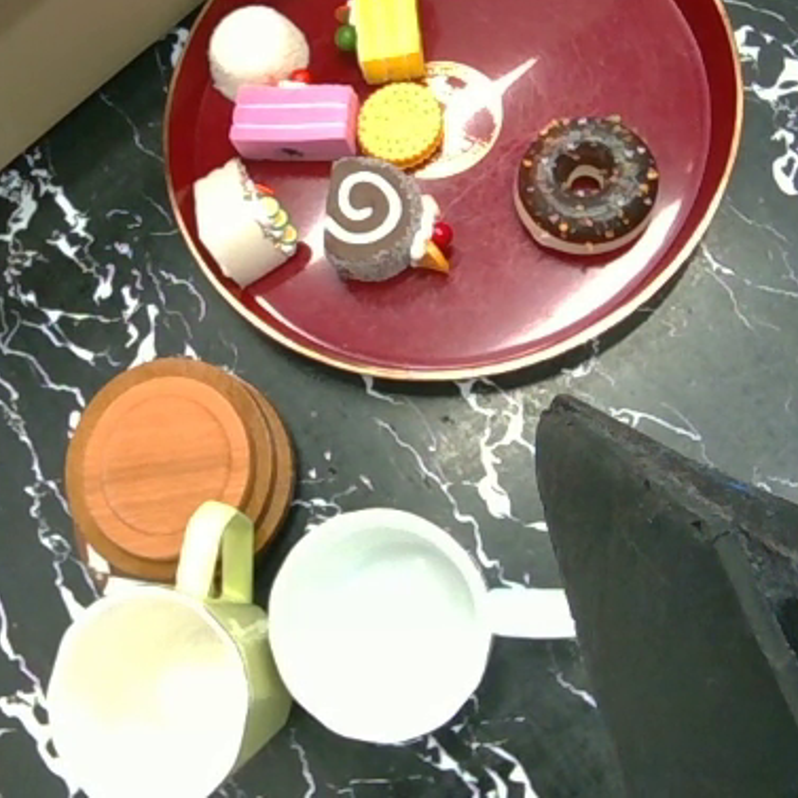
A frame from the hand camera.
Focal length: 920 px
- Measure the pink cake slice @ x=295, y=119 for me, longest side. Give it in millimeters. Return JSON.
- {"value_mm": 67}
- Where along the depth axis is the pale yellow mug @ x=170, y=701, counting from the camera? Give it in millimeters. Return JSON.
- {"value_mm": 352}
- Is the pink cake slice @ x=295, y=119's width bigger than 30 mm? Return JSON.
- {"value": true}
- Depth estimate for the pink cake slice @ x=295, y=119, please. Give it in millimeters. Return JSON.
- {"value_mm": 494}
